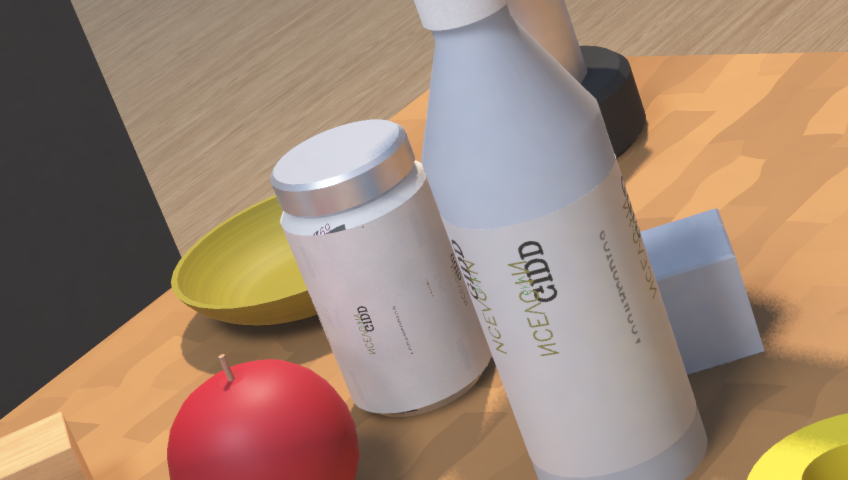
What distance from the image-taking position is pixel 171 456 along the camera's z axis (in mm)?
753

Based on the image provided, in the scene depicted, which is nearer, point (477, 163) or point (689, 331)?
point (477, 163)

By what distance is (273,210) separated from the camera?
3.297 ft

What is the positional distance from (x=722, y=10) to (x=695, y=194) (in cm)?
262.8

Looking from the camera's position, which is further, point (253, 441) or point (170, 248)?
point (170, 248)

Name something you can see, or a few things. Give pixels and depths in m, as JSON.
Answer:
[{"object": "jar", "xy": [380, 268], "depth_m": 0.789}]

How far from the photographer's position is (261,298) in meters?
0.96

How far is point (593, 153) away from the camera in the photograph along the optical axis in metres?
0.67

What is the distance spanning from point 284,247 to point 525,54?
13.83 inches

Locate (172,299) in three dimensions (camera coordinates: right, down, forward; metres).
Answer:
(-0.122, 0.029, 1.007)

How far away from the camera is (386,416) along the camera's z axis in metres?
0.83

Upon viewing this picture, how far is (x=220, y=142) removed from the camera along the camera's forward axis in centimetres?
374.3

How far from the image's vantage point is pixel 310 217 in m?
0.79

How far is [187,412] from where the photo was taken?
29.61 inches

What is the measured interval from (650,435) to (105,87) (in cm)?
79.6

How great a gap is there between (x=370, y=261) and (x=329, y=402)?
63 millimetres

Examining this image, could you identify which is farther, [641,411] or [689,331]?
[689,331]

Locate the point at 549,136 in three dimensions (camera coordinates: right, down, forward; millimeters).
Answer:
(40, -33, 662)
